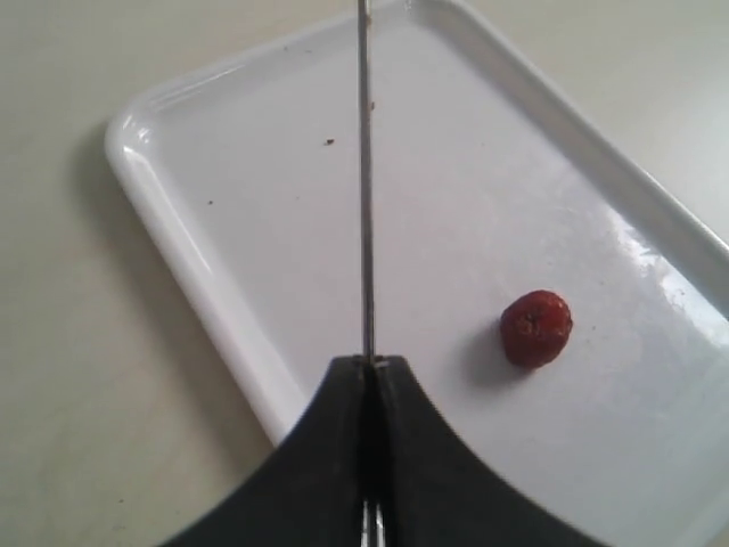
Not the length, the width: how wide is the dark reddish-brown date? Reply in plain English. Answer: The width across the dark reddish-brown date works out to 0.026 m.
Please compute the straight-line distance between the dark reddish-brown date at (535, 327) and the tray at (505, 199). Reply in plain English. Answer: Measured point to point, the dark reddish-brown date at (535, 327) and the tray at (505, 199) are 0.071 m apart.
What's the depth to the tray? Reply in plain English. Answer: The image puts the tray at a depth of 0.248 m.
